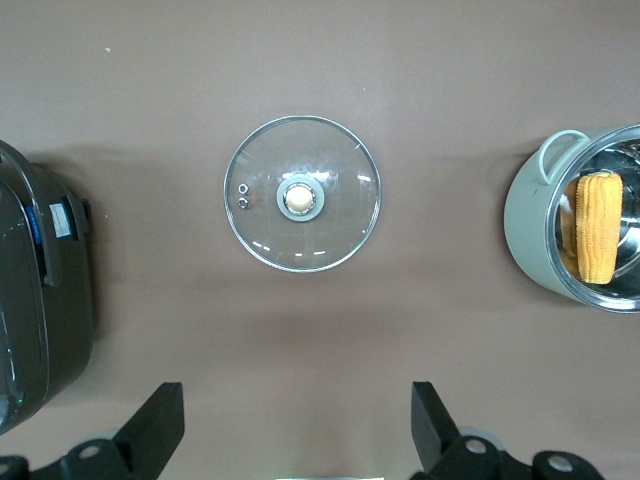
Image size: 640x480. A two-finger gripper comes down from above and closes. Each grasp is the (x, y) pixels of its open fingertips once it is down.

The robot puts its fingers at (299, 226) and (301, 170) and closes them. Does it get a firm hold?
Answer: Yes

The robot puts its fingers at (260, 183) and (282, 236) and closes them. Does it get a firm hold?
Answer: No

